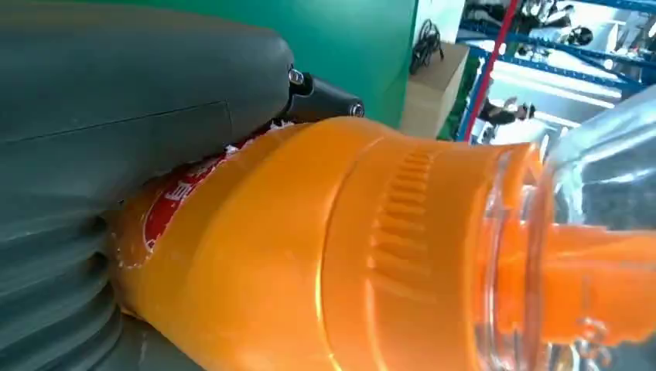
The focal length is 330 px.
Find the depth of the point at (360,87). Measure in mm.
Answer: Approx. 659 millimeters
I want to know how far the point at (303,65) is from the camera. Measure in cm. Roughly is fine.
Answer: Approx. 46 centimeters
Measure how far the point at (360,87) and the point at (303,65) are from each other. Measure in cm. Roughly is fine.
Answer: Approx. 23 centimeters
